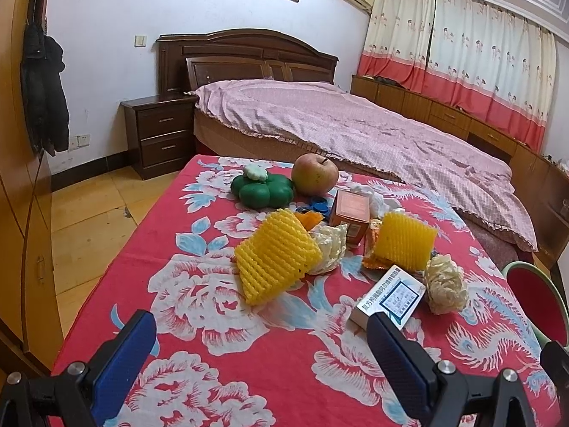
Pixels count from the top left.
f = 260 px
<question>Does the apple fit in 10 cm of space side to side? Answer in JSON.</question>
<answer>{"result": true}</answer>
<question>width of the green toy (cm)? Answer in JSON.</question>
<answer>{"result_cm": 9.3}</answer>
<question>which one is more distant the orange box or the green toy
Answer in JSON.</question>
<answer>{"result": "green toy"}</answer>
